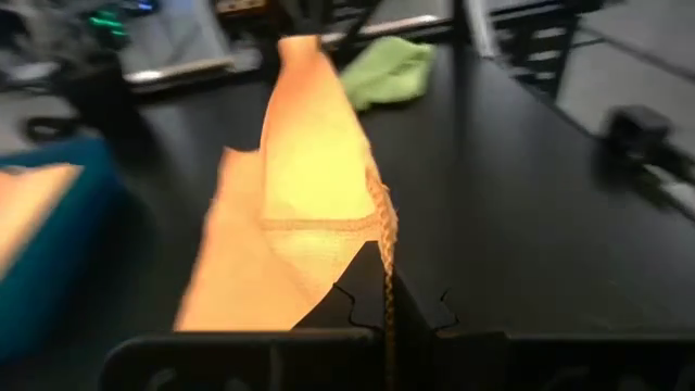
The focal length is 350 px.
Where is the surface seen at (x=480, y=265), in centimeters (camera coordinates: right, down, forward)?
(10.4, 5.3, 28.0)

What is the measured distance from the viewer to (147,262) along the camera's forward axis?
1.133 ft

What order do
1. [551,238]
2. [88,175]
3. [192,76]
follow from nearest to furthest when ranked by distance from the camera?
[551,238], [88,175], [192,76]

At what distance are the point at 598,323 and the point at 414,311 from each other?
0.227m

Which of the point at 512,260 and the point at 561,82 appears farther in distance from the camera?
the point at 561,82

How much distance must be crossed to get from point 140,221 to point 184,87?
1.252ft

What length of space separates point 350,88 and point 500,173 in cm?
23.8

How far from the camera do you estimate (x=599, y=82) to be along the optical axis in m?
1.969

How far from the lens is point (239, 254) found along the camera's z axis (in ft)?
1.062

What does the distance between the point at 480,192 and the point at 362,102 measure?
0.229 m

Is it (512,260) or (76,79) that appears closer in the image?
(512,260)

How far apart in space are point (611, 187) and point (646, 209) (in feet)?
0.113

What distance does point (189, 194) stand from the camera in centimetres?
42.2

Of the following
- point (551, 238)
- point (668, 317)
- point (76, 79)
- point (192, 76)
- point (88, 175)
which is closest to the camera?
point (668, 317)

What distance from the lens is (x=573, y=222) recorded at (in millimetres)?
298

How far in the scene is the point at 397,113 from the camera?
48.8cm

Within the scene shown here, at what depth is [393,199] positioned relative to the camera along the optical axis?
0.358 metres

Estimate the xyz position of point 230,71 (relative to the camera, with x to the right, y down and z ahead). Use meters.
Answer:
(-0.233, -0.249, 0.682)

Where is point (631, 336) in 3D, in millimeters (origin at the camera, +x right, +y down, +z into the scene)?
(29, 14, 35)

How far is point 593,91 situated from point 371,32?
1.800 m

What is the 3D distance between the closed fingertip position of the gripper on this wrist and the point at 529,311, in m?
0.186

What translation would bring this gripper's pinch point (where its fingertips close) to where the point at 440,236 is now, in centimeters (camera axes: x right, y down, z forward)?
(6.9, 1.4, 20.1)

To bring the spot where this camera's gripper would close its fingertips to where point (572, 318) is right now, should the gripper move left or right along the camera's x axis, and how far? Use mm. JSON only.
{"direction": "right", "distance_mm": 140}

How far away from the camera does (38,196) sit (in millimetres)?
330

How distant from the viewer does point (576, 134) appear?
39.1 cm

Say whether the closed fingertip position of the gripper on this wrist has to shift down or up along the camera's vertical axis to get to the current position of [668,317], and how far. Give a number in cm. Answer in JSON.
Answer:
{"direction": "down", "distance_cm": 5.8}

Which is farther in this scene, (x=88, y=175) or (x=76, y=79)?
(x=76, y=79)
